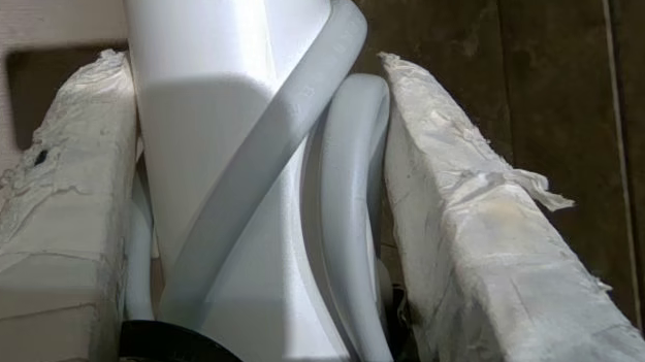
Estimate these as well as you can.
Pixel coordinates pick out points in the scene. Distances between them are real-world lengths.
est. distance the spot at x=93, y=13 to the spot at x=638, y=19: 0.389 m
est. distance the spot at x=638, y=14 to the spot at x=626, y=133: 0.067 m
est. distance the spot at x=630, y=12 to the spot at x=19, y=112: 0.427 m
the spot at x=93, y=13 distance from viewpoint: 0.525 m
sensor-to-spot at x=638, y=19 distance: 0.389 m
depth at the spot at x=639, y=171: 0.407 m
